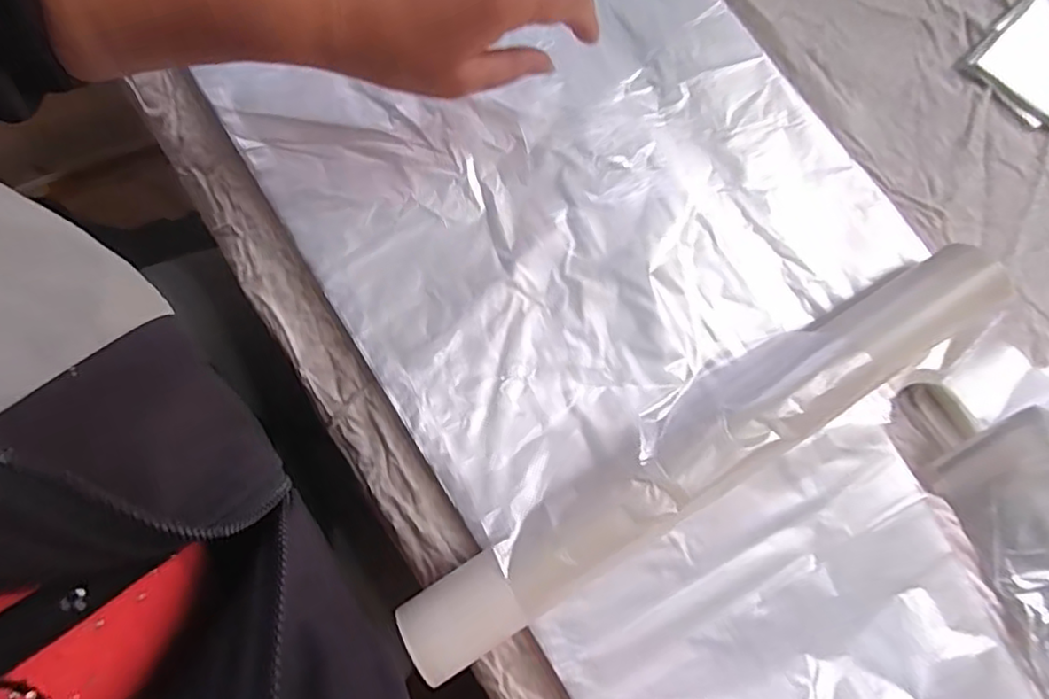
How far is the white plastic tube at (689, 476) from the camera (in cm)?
33.0
